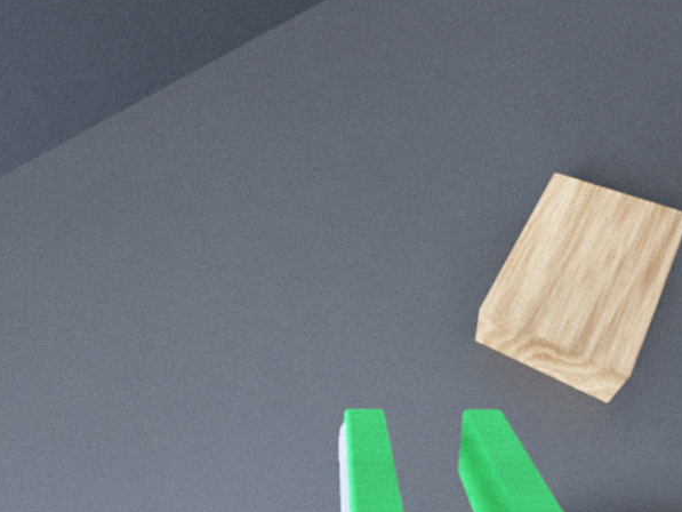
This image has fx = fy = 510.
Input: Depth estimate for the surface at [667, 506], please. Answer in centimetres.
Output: 12.5
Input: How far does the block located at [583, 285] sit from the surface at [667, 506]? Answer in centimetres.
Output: 5.7
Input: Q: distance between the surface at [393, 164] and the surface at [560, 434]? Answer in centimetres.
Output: 11.5
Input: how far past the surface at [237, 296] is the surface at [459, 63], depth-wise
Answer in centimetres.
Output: 5.2
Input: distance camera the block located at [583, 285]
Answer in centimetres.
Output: 13.9
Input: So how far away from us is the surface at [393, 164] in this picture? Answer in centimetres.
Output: 20.4
